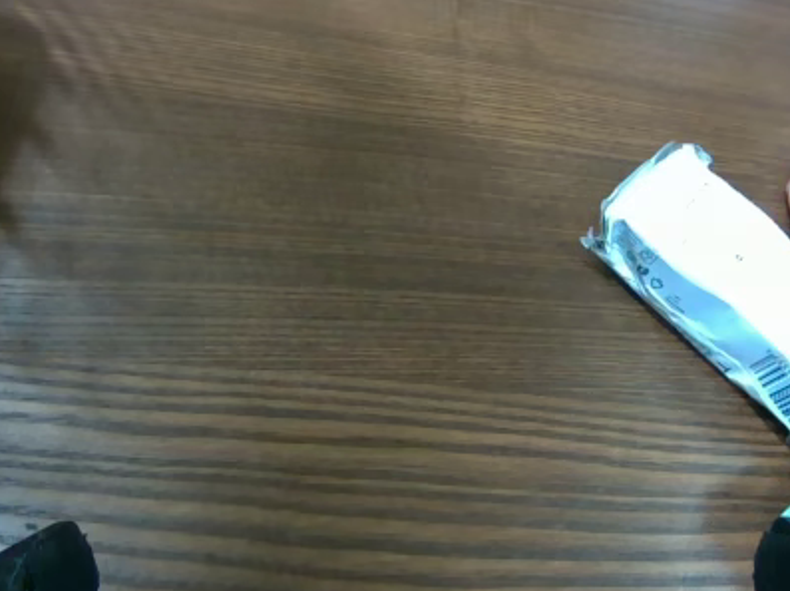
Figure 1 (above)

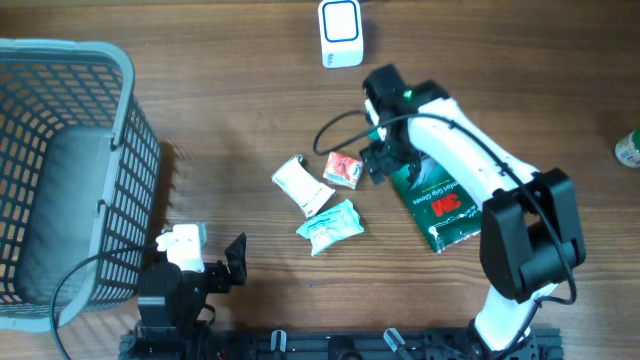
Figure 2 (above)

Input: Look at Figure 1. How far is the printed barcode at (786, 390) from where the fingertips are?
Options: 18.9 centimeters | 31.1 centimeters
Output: 18.9 centimeters
